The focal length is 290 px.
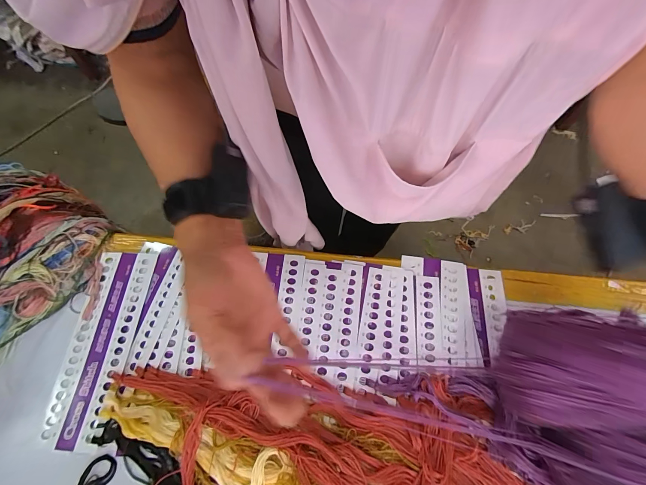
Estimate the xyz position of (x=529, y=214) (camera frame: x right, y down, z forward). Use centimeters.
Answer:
(84.3, -11.4, 119.0)

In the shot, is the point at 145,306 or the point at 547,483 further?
the point at 145,306

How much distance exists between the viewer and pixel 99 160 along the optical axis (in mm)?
1400

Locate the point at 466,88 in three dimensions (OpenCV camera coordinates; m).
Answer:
(0.095, -0.103, 0.195)

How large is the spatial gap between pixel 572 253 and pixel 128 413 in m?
1.45

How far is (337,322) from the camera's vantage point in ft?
1.27

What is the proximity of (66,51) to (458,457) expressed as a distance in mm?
2117

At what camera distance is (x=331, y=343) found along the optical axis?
37.8 cm

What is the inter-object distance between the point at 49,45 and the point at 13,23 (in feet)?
0.67

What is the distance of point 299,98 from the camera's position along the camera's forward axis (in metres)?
0.20

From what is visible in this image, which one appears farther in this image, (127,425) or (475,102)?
(127,425)

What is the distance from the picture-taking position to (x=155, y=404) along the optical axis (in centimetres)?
34.7

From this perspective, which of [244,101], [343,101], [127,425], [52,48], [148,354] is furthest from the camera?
[52,48]

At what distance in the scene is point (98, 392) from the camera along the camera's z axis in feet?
1.18

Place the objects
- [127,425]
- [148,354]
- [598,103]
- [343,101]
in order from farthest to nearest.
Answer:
[148,354]
[127,425]
[598,103]
[343,101]

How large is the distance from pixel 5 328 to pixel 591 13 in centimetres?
67.4

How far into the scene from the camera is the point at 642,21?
0.574ft

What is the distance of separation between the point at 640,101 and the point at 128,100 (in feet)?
1.45

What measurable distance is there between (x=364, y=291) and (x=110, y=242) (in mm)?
386

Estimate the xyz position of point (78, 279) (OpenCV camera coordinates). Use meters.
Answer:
(-0.349, 0.052, 0.417)

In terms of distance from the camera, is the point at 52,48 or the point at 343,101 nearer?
the point at 343,101

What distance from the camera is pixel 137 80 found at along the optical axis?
0.880 ft

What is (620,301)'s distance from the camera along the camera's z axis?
396mm
